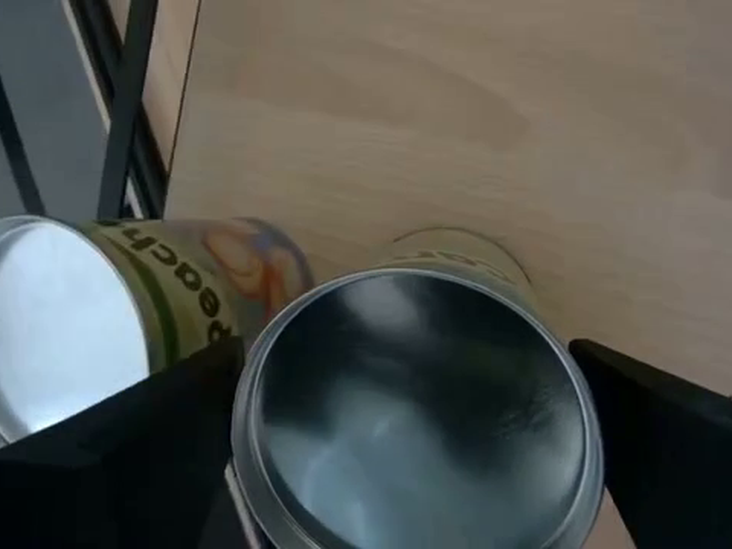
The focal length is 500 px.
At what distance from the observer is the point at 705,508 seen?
6.9 centimetres

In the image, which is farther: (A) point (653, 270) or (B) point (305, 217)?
(B) point (305, 217)

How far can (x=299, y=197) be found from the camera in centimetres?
19.5

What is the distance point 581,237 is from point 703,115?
0.174 feet

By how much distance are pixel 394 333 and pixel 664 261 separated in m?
0.119

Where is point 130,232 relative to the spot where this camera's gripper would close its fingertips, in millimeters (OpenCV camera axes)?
(-69, -30, 11)

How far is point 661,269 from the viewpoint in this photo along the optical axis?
16.3cm

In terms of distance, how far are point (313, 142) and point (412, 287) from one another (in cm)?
11.9

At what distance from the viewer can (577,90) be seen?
0.543 feet

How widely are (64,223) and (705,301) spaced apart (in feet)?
0.611

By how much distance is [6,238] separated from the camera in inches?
4.40

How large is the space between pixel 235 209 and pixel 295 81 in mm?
56

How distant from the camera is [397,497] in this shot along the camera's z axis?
9.4 centimetres

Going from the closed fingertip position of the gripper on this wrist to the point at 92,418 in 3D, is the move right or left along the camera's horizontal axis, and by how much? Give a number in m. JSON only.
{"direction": "left", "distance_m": 0.049}

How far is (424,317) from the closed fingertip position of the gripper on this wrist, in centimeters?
2.2

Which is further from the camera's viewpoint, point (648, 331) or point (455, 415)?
point (648, 331)

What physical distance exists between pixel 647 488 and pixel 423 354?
0.043 metres

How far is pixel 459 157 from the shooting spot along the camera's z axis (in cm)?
17.8

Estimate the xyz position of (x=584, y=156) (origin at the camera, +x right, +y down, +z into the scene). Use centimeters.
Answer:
(7.4, -4.0, 16.6)

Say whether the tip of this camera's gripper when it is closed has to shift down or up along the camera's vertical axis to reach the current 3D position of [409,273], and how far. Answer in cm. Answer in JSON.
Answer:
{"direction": "up", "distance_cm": 2.0}

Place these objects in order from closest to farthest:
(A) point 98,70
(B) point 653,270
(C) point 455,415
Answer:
(C) point 455,415, (B) point 653,270, (A) point 98,70

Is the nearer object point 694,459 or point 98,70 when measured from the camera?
point 694,459

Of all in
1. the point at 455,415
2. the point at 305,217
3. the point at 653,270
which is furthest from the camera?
the point at 305,217

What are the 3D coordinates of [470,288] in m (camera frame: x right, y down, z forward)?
(0.019, 0.003, 0.089)

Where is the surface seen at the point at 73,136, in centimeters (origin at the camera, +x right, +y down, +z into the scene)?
(-30.3, -14.3, 51.2)

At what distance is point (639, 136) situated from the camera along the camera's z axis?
0.530ft

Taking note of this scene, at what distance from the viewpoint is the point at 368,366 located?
0.093 metres
